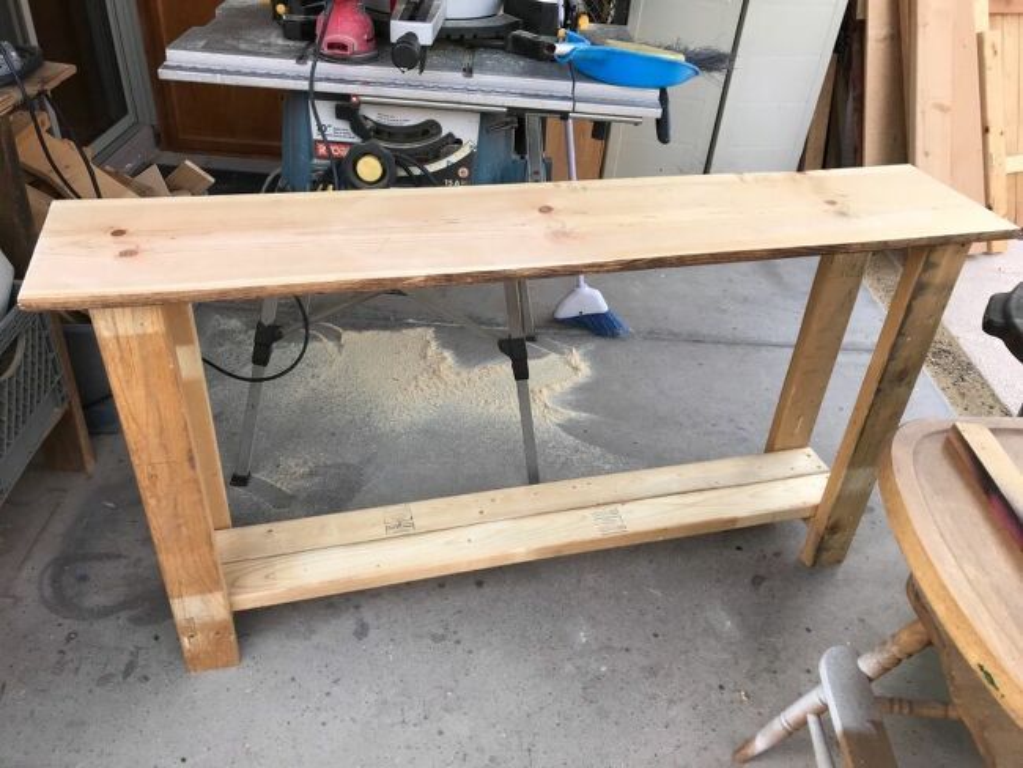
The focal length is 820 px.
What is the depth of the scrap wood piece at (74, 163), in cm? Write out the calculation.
Edges: (22, 129), (137, 197)
Actual size: about 33.0 cm
Apparent size = sqrt((137 - 22)^2 + (197 - 129)^2) = 134 px
Depth = focal length * actual size / apparent size = 820 * 33.0 / 134 = 201.9 cm
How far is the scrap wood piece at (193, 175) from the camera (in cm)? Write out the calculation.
Edges: (165, 180), (214, 180)
Actual size: about 15.3 cm
Apparent size = 214 - 165 = 49 px
Depth = focal length * actual size / apparent size = 820 * 15.3 / 49 = 256.0 cm
